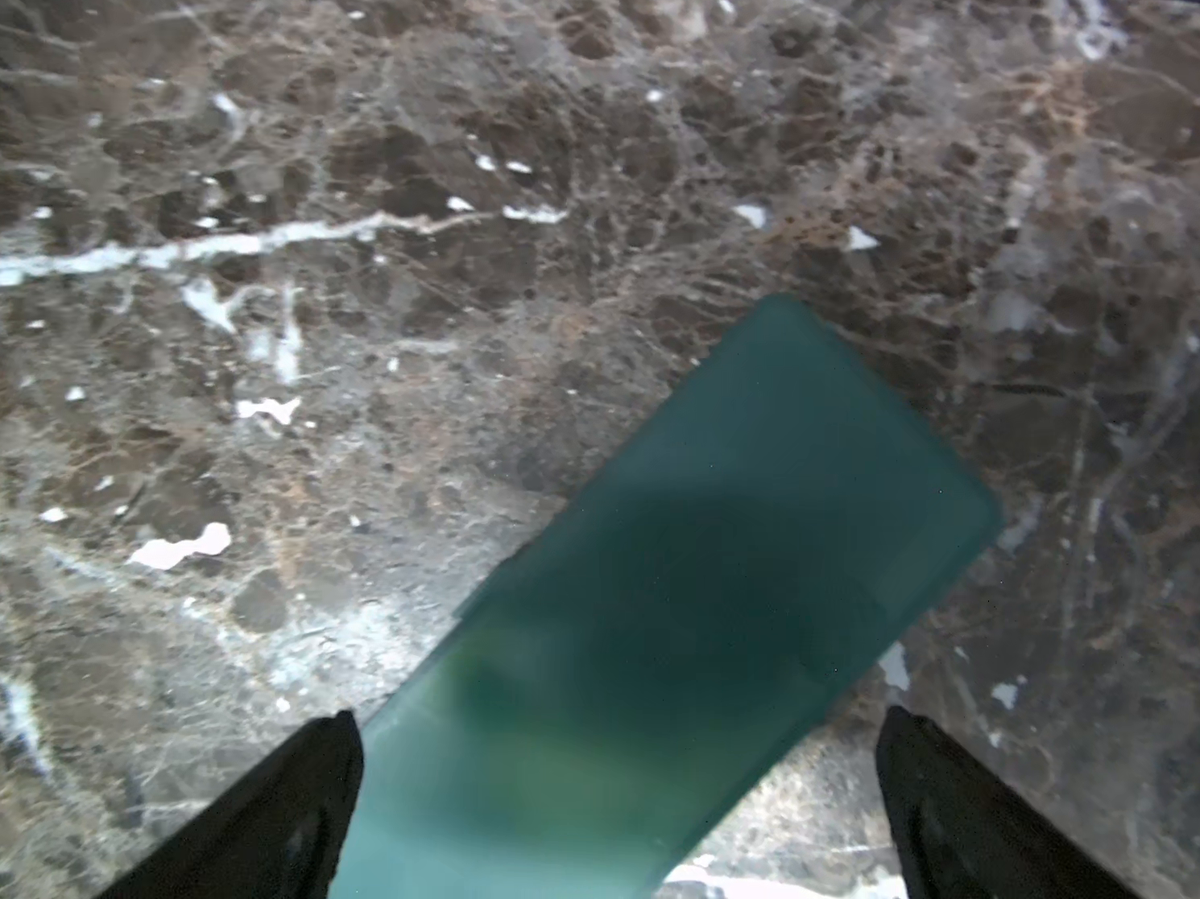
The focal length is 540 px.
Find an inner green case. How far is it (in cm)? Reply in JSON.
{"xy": [643, 659], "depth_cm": 13.9}
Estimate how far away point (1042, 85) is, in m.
0.137
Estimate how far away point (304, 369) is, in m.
0.156
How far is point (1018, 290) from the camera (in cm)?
13.6
